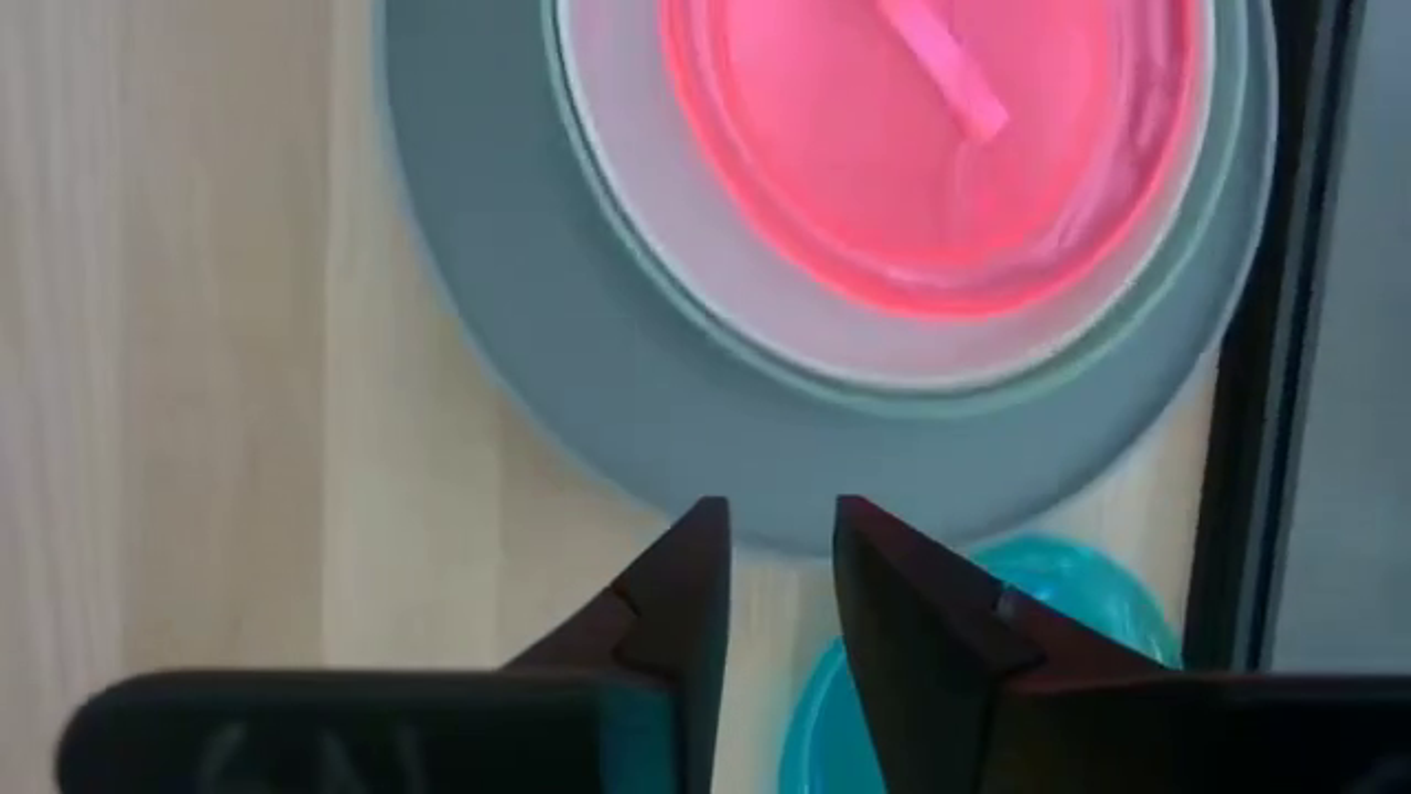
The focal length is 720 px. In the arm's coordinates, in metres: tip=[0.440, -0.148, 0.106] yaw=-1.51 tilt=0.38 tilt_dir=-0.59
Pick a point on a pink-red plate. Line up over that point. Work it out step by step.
Pink-red plate: at (927, 133)
Going straight down, the gripper lands at: (665, 448)
Error right in the picture ≈ 0.072 m
Error up in the picture ≈ 0.088 m
Picture right, in the arm's axes = (cos(yaw), sin(yaw)) = (cos(-1.51), sin(-1.51)) = (0.061, -0.998)
Picture up, in the arm's axes = (-sin(yaw), cos(yaw)) = (0.998, 0.061)
Move = error right * picture right + error up * picture up = 0.072 * (0.061, -0.998) + 0.088 * (0.998, 0.061) = (0.092, -0.066) m
Target = tip + move = (0.440, -0.148) + (0.092, -0.066) = (0.532, -0.214) m
Length of the move = sqrt(0.092^2 + (-0.066)^2) = 0.113 m
Lined up to begin with (within 0.02 m)? 0.113 >= 0.02, so no
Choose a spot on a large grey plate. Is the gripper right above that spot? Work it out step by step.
Large grey plate: at (591, 358)
Going straight down, the gripper lands at: (665, 448)
Error right in the picture ≈ -0.021 m
Error up in the picture ≈ 0.025 m
Picture right, in the arm's axes = (cos(yaw), sin(yaw)) = (cos(-1.51), sin(-1.51)) = (0.061, -0.998)
Picture up, in the arm's axes = (-sin(yaw), cos(yaw)) = (0.998, 0.061)
Move = error right * picture right + error up * picture up = -0.021 * (0.061, -0.998) + 0.025 * (0.998, 0.061) = (0.024, 0.022) m
Target = tip + move = (0.440, -0.148) + (0.024, 0.022) = (0.464, -0.126) m
Length of the move = sqrt(0.024^2 + 0.022^2) = 0.033 m
Lined up (within 0.02 m)? 0.033 >= 0.02, so no
